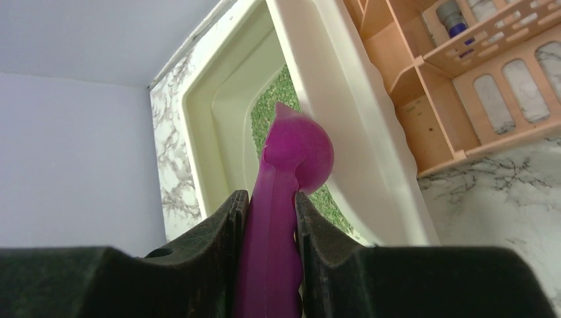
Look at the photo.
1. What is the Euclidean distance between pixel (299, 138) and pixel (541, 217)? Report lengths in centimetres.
22.9 centimeters or so.
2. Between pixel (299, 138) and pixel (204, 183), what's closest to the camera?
Pretty sure it's pixel (299, 138).
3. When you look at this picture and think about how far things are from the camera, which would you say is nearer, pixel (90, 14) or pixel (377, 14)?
That would be pixel (377, 14).
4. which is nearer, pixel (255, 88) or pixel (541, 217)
Pixel (541, 217), by the look of it.
